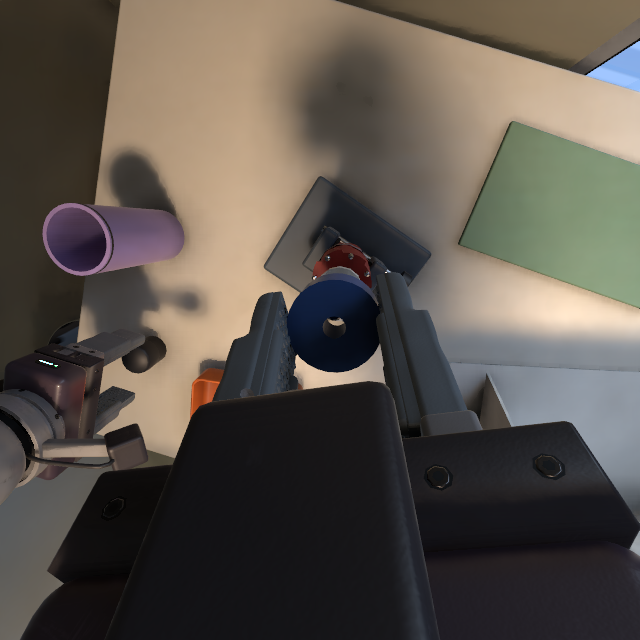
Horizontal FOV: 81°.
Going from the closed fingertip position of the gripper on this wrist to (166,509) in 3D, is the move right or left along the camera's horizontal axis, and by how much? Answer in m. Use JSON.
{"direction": "left", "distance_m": 0.024}

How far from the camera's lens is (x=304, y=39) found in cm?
38.1

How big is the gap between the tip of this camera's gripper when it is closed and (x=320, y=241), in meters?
0.21

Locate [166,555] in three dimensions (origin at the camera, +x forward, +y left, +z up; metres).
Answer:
(0.040, 0.016, -0.025)

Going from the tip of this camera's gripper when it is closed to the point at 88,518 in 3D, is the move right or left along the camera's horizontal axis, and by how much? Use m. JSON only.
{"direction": "left", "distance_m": 0.050}

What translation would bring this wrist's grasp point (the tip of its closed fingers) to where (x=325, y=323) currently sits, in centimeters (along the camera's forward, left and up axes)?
(0.1, 0.4, -0.5)

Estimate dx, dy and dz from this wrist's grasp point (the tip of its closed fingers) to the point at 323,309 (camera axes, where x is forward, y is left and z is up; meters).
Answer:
(-0.011, 0.005, 0.000)

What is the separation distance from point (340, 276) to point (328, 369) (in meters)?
0.04

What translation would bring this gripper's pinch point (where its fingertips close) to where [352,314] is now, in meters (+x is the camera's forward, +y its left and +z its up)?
(-0.012, -0.007, -0.002)

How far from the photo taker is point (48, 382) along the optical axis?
0.28 meters

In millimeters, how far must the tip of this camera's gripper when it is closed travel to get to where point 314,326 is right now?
14

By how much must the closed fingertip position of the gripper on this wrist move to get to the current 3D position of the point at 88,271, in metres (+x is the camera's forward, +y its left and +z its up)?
(0.154, 0.198, 0.037)

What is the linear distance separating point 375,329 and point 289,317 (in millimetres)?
34

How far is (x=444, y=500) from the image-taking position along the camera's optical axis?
0.06 metres

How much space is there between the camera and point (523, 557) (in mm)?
52

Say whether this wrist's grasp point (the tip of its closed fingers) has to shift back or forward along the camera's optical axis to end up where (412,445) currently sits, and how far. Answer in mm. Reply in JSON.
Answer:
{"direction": "back", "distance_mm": 88}

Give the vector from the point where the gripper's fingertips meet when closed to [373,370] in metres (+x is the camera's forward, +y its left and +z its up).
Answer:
(0.304, -0.060, -0.066)

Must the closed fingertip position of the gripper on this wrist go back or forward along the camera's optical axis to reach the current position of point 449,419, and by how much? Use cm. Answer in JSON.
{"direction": "back", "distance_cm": 7.5}

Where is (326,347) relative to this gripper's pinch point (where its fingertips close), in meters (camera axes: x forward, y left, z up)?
(-0.008, 0.003, -0.015)

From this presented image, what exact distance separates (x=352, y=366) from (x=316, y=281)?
3.7 centimetres
